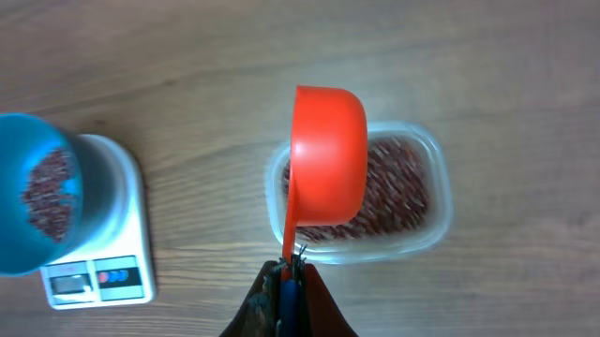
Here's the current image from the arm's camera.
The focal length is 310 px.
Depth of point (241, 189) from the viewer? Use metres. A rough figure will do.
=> 0.37
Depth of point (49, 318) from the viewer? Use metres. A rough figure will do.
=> 0.42
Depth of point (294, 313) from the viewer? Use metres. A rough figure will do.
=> 0.07
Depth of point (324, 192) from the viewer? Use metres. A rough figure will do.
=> 0.11
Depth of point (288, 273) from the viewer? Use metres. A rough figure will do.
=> 0.08
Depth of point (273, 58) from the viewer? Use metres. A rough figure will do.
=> 0.36
